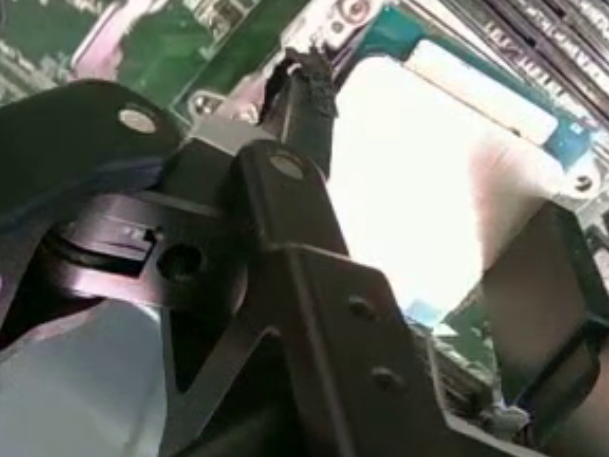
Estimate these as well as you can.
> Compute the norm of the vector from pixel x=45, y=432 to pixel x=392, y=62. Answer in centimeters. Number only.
13.5
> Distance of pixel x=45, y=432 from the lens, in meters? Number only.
0.216
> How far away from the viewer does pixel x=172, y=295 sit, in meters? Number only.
0.112
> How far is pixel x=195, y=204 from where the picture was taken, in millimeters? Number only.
109
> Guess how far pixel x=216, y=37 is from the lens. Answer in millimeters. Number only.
229
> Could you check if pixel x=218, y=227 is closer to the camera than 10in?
yes
